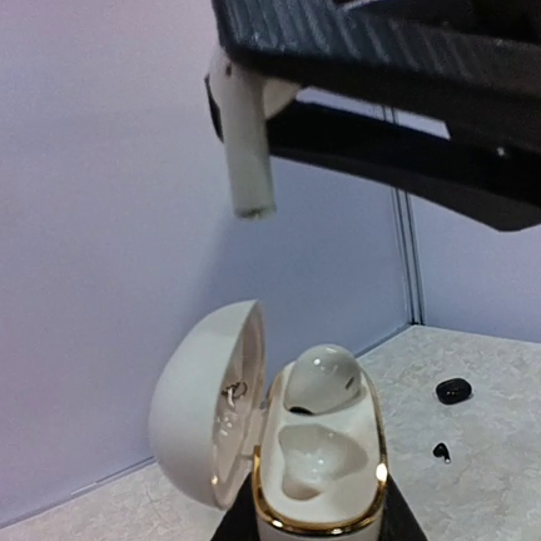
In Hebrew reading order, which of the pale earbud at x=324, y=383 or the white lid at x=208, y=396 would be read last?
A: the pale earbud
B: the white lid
B

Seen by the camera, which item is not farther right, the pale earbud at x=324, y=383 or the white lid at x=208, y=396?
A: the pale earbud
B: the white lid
B

